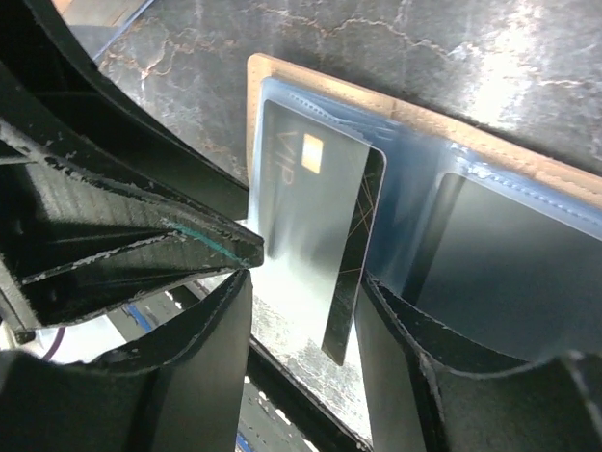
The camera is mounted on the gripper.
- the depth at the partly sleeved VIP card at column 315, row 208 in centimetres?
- 14 cm.
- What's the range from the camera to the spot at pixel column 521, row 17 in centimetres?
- 10 cm.
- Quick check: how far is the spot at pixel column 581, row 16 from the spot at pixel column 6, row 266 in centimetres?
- 16 cm.
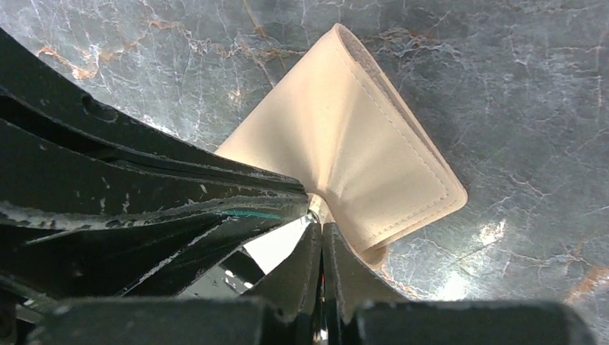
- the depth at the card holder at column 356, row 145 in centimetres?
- 14 cm.
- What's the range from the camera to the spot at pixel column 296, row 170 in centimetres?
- 15 cm.
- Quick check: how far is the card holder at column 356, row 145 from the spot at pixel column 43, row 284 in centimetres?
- 10 cm.
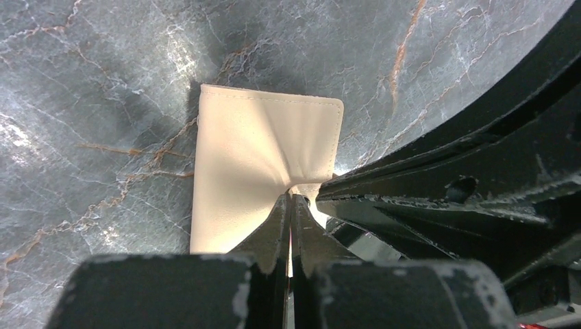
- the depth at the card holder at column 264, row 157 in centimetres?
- 14 cm.
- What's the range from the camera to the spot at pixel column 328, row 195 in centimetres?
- 14 cm.
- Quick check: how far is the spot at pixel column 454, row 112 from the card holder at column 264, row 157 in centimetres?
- 18 cm.
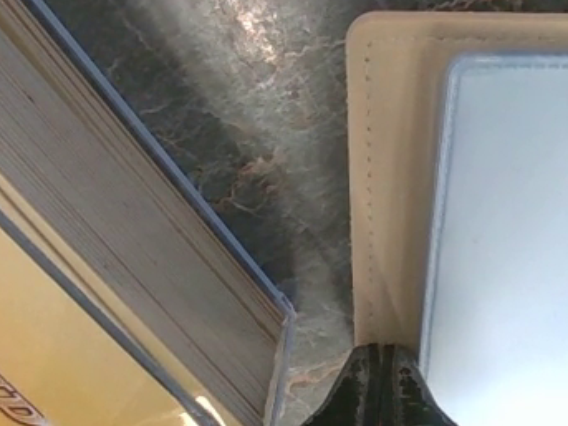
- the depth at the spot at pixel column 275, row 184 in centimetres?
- 13 cm.
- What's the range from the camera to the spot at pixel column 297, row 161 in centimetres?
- 13 cm.
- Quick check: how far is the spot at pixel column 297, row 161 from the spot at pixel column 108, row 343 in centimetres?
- 4 cm.
